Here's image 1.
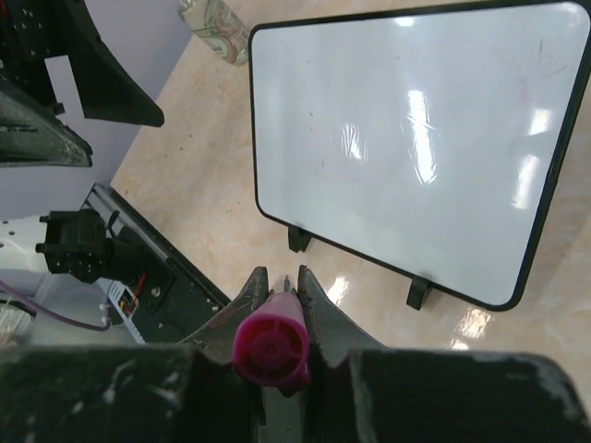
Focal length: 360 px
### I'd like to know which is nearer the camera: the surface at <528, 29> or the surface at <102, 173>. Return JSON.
{"estimate": "surface at <528, 29>"}

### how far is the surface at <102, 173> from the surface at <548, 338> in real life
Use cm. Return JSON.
{"estimate_cm": 84.2}

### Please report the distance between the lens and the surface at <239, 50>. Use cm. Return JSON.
{"estimate_cm": 59.1}

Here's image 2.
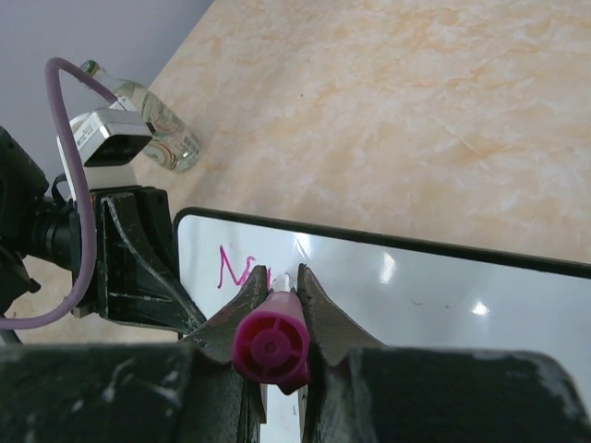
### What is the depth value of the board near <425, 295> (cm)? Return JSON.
{"estimate_cm": 17.9}

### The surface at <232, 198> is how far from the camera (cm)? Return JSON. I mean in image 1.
{"estimate_cm": 52.8}

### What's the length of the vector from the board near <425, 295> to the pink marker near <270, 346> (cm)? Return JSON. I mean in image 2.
{"estimate_cm": 12.8}

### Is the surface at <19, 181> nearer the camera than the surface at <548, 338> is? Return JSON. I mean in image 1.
{"estimate": false}

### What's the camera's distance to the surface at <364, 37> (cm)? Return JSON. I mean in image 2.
{"estimate_cm": 47.0}

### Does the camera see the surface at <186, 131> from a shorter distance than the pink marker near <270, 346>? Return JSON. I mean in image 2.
{"estimate": false}

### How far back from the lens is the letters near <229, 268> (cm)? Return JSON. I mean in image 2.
{"estimate_cm": 24.7}

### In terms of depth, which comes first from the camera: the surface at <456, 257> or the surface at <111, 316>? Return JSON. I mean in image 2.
{"estimate": "surface at <456, 257>"}

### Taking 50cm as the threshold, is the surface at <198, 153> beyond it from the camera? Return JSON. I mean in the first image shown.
{"estimate": true}

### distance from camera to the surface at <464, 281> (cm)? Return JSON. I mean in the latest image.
{"estimate_cm": 16.8}

